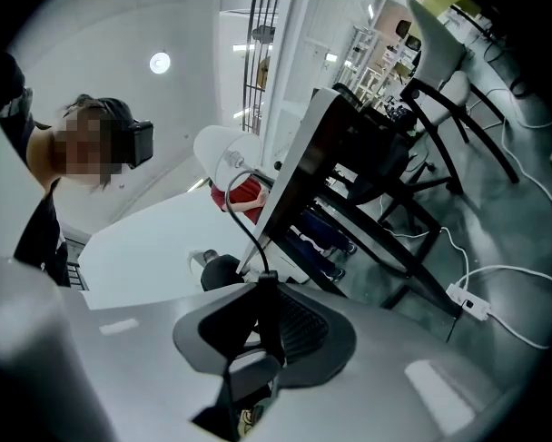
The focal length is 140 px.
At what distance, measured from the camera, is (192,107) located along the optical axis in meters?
3.212

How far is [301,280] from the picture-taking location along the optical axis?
1896 mm

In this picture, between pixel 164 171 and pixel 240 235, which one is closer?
pixel 240 235

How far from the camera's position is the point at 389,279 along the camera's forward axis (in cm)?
66.8

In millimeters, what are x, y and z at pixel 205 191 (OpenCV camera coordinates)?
(-1411, -601, 2533)

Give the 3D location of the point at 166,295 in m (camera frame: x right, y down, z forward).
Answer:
(-1.666, 1.163, 1.616)

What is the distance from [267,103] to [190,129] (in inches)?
120.72

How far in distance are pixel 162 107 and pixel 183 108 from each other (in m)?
0.684

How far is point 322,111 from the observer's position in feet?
0.292

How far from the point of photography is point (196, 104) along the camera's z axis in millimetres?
3231

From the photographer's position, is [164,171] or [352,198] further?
[164,171]

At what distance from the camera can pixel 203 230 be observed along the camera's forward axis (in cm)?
222.1

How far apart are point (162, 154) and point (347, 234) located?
229.32 inches

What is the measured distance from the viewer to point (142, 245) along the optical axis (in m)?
1.788

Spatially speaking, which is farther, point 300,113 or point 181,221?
point 300,113

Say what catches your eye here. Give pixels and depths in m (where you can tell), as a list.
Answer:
- white power strip (463, 300)
- tilted white shade (223, 150): 0.322 m

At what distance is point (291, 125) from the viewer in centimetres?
396.8

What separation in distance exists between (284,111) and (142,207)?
240.56 inches
